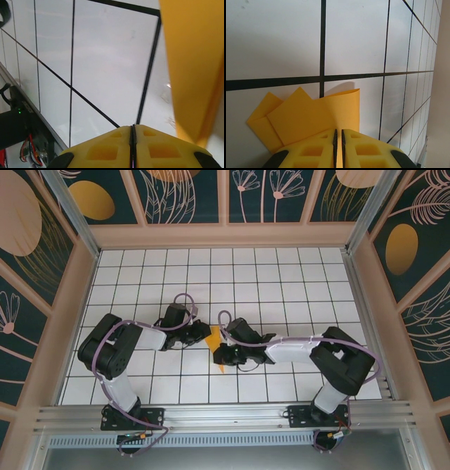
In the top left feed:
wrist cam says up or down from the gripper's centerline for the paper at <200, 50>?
Up, in the image.
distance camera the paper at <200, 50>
The depth is 9.1cm.
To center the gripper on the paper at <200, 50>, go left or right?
Right.
